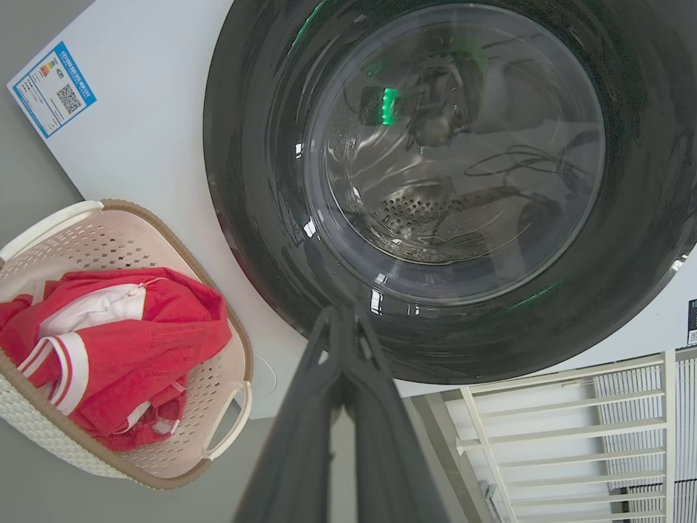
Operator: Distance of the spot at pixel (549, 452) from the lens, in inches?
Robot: around 54.0 in
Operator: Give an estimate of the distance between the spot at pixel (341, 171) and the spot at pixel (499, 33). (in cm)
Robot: around 18.9 cm
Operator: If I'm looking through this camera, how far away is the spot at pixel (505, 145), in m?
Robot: around 0.328 m
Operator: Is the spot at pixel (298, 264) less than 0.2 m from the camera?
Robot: no
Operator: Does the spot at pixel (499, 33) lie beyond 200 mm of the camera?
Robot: yes
